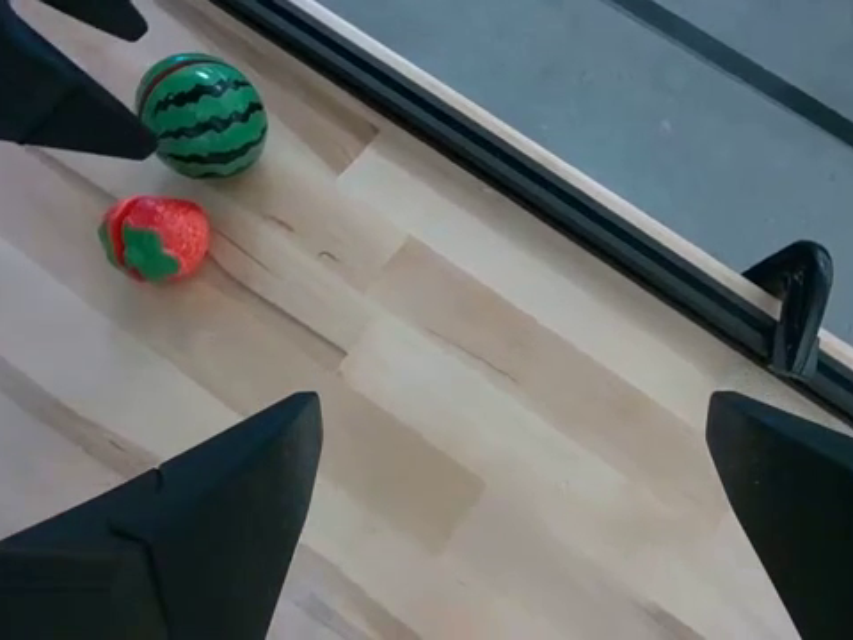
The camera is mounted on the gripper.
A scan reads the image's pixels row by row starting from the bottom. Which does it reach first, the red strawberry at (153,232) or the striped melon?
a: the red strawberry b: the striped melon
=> a
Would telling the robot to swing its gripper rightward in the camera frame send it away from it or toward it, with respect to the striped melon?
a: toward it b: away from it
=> b
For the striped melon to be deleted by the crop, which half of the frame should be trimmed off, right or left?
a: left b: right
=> a
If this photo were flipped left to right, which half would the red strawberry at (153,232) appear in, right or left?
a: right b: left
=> a
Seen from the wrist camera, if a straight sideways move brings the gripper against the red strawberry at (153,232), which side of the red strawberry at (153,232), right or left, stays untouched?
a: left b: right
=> a
